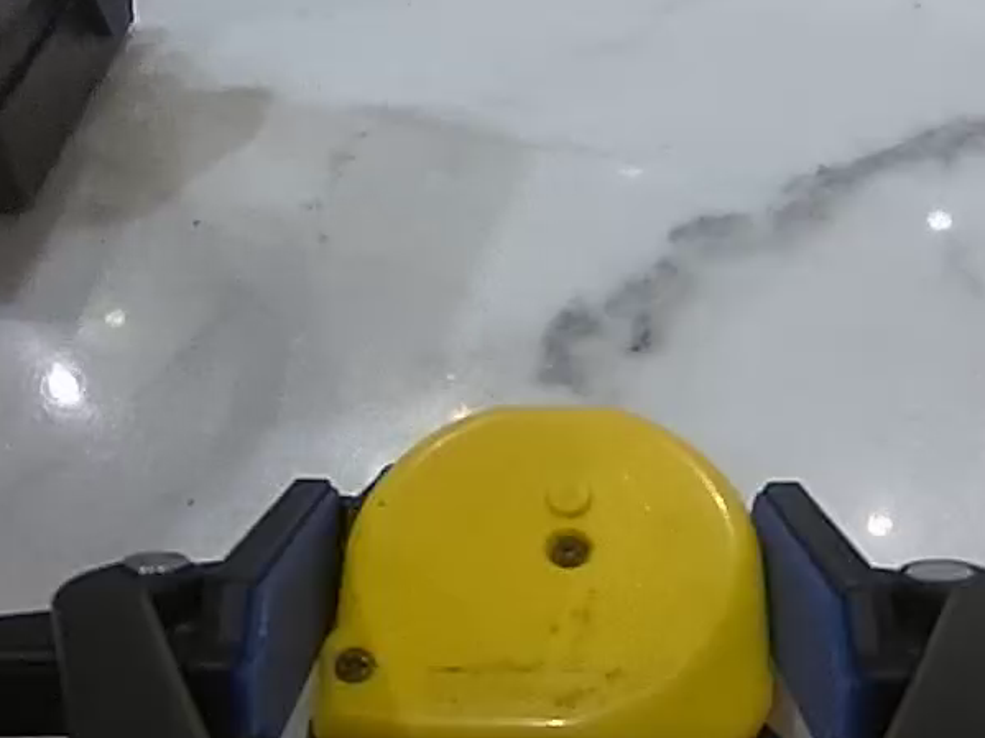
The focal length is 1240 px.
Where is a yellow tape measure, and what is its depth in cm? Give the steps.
Position in the image: (550, 595)
Opposite edges: (337, 606), (767, 606)
Size in pixels = 767 - 337 = 430 px
Actual size ≈ 4.2 cm
Depth = focal length · actual size / size in pixels = 1240 · 4.2 / 430 = 12.1 cm
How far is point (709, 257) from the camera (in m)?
0.207
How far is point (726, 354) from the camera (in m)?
0.189
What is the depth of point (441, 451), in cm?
12.6
